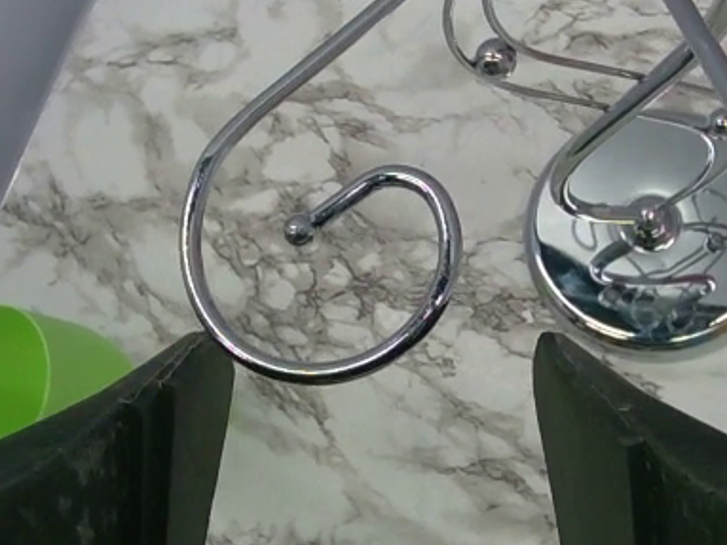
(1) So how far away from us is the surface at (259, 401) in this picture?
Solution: 0.506 m
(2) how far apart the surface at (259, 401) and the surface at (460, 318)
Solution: 0.149 m
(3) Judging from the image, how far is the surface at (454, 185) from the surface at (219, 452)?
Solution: 0.362 m
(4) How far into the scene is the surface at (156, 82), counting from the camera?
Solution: 0.612 m
